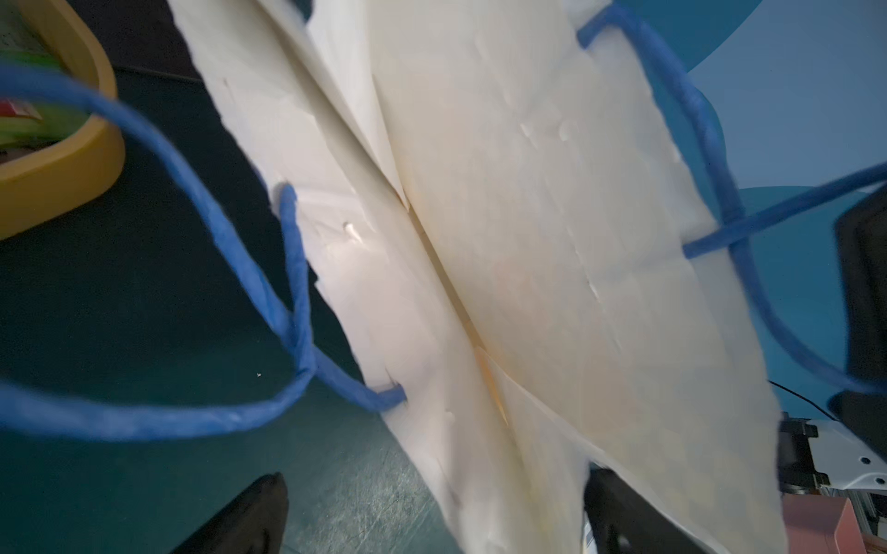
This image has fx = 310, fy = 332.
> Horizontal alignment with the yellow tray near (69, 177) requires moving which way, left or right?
left
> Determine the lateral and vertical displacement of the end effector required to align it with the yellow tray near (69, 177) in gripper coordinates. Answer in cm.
left 18.0 cm and up 6.8 cm
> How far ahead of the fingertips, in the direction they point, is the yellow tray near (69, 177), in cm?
~9.7 cm
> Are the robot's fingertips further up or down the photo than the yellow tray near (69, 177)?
down
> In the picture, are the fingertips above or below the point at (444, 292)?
below
